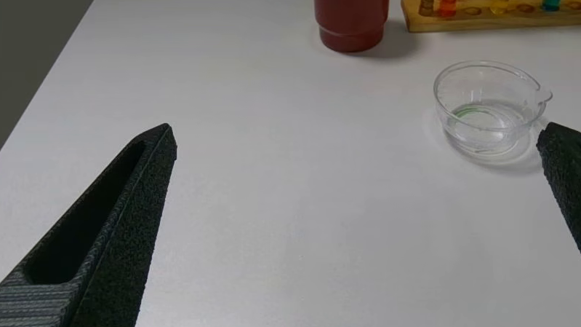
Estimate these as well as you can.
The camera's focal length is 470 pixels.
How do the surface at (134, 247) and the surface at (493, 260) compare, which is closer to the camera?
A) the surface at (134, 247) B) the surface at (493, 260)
A
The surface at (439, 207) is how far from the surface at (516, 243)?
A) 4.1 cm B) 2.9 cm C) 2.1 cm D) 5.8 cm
D
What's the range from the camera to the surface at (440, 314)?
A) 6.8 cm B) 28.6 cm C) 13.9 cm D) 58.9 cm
B
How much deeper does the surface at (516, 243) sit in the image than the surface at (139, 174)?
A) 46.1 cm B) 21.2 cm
B
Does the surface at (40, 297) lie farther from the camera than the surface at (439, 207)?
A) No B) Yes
A
